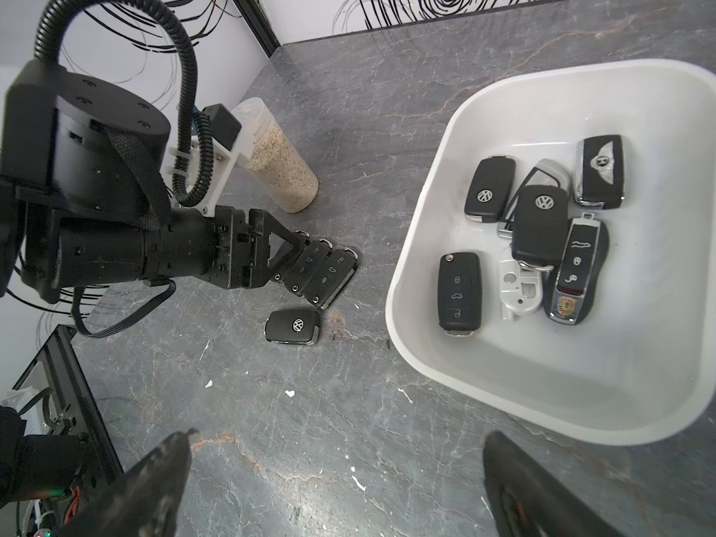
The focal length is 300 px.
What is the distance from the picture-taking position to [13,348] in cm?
50.7

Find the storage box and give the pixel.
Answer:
(567, 418)

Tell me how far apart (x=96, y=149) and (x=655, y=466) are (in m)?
0.354

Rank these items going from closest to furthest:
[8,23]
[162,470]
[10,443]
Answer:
[162,470] < [10,443] < [8,23]

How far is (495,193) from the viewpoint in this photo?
28.0 cm

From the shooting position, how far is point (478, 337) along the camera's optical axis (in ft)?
0.820

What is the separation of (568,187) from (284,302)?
0.953 feet

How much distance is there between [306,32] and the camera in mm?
640

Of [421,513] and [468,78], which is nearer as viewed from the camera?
[421,513]

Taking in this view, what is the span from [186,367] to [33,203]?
259mm

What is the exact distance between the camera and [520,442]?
8.45 inches

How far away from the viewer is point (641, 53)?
30.2cm

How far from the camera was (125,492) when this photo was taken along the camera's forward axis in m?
0.064

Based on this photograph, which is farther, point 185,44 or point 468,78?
point 468,78

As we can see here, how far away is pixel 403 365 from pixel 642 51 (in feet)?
1.163

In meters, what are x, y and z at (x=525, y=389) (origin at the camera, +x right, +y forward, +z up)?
(0.117, 0.223, -0.080)

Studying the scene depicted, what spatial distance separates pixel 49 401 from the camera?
0.450m

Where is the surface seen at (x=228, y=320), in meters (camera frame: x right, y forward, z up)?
(-0.167, 0.374, -0.061)
